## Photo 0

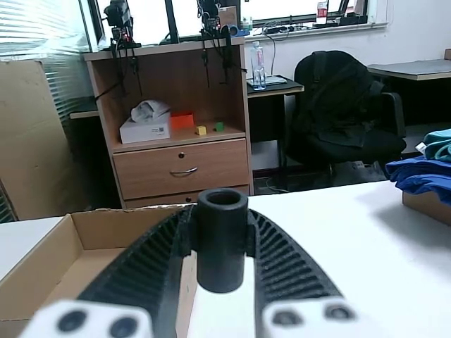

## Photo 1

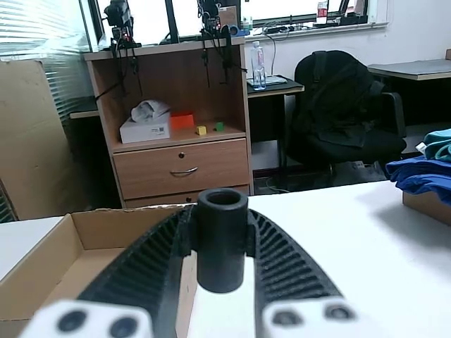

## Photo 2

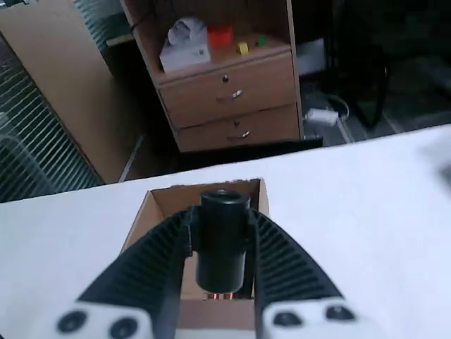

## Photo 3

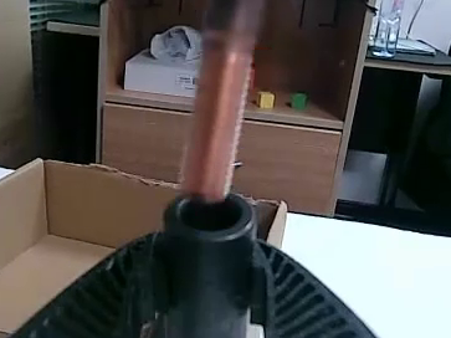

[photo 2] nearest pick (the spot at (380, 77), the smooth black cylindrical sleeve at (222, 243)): the smooth black cylindrical sleeve at (222, 243)
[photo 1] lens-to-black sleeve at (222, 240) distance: 0.128 m
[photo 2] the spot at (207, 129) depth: 1.077 m
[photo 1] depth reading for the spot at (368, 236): 0.326 m
